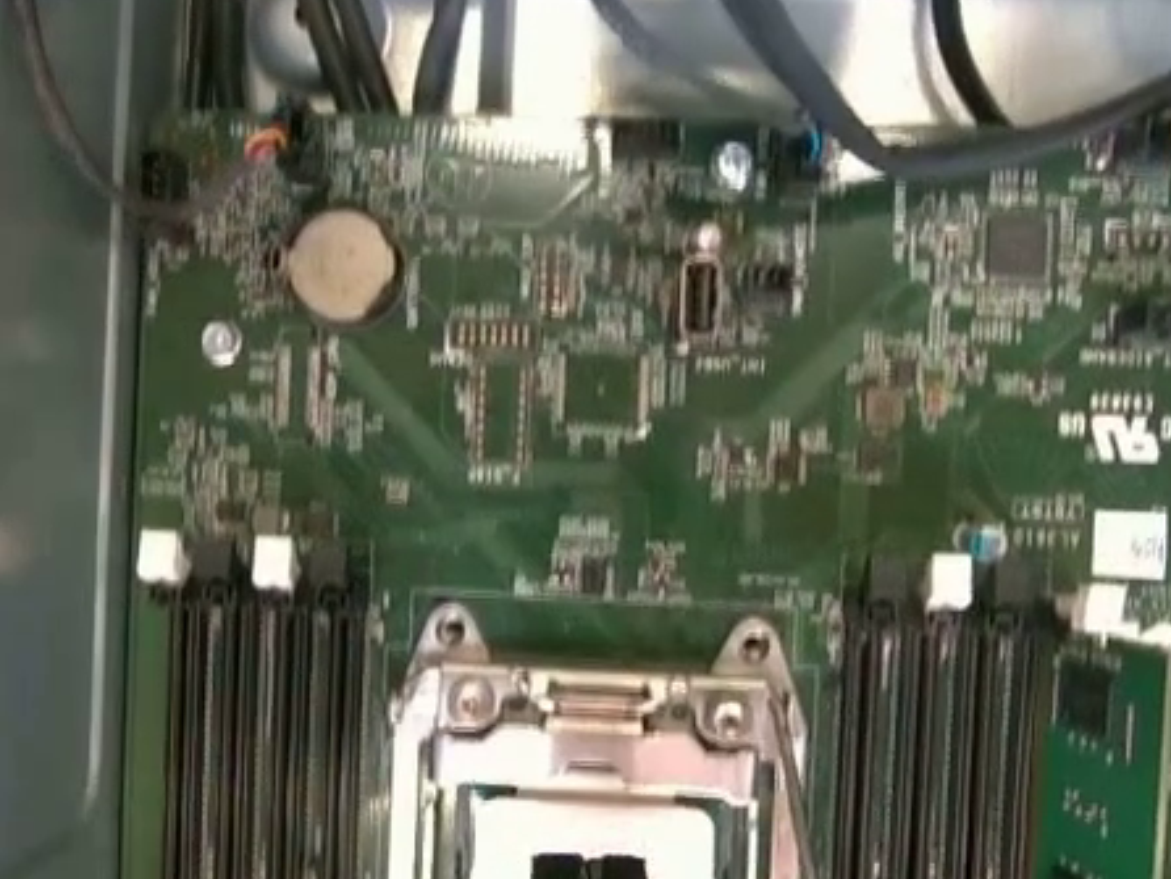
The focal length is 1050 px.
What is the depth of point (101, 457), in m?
0.191
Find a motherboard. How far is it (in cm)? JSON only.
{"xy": [657, 439], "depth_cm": 19.2}
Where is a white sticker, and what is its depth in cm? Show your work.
Location: (1130, 539)
Opposite edges: (1094, 543), (1168, 547)
Size in the image = √((1168 − 1094)² + (547 − 543)²) = 74 px
Actual size ≈ 1.3 cm
Distance = focal length × actual size / size in the image = 1050 × 1.3 / 74 = 18.4 cm
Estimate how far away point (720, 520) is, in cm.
19.1
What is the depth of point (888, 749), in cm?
18.7
